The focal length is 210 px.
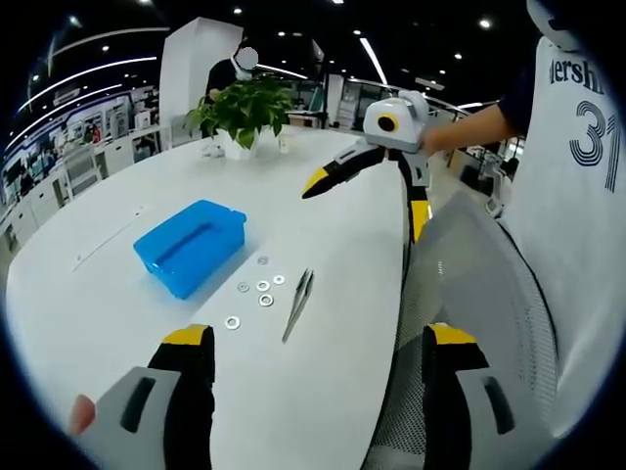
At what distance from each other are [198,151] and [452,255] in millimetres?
1050

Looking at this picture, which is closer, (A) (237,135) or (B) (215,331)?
(B) (215,331)

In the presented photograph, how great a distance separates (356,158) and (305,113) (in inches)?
66.22

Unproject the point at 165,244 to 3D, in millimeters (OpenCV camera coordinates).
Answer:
(-259, 13, 288)

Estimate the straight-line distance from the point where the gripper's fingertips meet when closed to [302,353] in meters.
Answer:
0.120

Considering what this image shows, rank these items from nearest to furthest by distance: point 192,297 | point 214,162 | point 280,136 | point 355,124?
point 192,297, point 214,162, point 280,136, point 355,124

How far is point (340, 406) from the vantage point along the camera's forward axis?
0.522ft

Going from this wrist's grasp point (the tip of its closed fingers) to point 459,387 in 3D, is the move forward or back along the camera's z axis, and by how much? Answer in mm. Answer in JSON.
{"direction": "back", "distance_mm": 70}

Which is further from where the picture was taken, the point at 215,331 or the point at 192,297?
the point at 192,297

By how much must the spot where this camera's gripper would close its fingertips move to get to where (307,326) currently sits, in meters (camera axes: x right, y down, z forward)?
(-0.014, 0.052, 0.122)

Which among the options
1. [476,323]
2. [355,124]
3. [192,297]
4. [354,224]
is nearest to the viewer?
[476,323]

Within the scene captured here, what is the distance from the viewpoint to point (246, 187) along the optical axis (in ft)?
1.742

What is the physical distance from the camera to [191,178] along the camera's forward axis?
0.556 meters

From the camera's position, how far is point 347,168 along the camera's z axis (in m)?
0.277

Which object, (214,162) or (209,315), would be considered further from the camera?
(214,162)

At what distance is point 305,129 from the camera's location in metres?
1.545

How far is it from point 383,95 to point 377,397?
6830mm

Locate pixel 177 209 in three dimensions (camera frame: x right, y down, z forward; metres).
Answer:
(-0.329, -0.065, 0.409)

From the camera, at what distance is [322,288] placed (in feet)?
0.952

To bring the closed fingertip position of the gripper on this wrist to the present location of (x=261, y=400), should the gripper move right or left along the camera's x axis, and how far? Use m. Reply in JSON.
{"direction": "left", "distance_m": 0.059}

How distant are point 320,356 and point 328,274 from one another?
134 millimetres

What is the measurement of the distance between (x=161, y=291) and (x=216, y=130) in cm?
65.3

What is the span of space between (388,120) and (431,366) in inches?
9.90

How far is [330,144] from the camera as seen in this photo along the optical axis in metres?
1.137

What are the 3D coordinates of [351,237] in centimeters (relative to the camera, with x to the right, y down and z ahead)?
(7.0, 0.2, 40.2)

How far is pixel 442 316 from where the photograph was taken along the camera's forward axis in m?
0.245

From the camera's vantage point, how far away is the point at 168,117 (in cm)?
222.0
